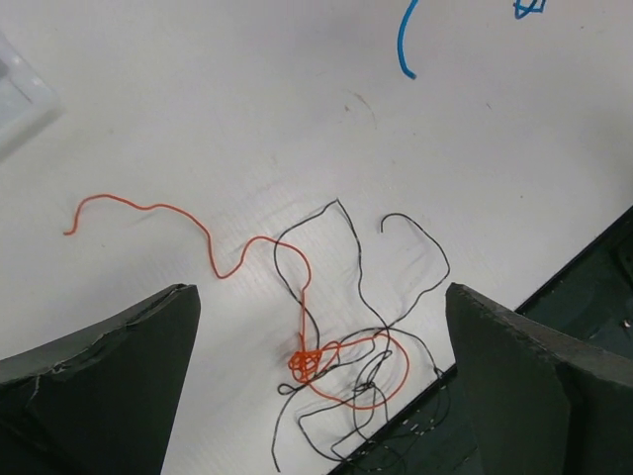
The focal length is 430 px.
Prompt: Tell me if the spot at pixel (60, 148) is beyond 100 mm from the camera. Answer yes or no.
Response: yes

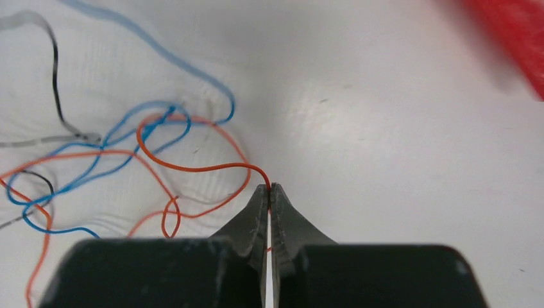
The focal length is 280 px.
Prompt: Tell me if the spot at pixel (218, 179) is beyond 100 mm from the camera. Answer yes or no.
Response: yes

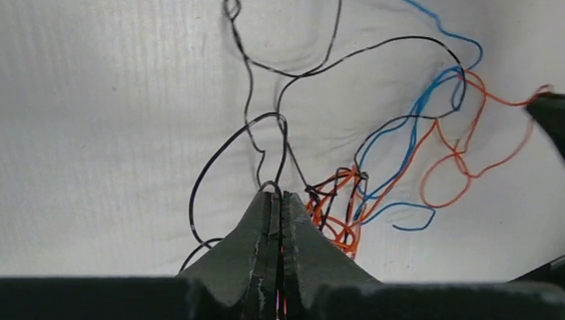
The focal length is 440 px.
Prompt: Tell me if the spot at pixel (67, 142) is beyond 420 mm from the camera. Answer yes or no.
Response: no

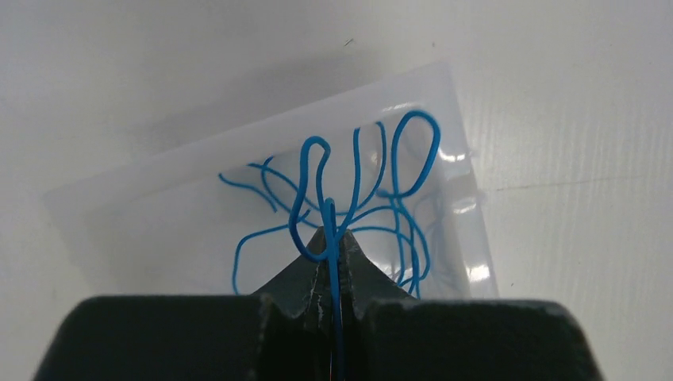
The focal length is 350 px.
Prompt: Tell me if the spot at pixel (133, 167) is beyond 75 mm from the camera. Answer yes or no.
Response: yes

